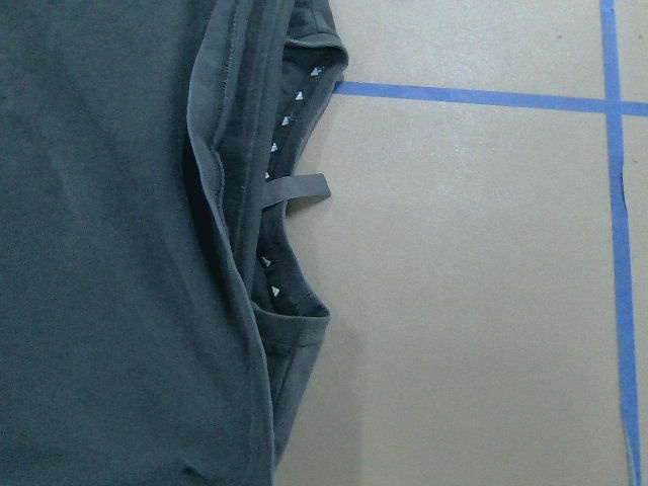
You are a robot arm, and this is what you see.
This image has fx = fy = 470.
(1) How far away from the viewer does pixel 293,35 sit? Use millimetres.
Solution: 318
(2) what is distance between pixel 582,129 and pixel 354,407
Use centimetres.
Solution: 22.8
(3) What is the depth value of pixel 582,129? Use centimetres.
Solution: 30.3
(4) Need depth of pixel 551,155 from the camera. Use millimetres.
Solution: 300
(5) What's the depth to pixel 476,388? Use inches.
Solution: 10.4
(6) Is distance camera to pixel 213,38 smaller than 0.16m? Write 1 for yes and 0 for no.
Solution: 0
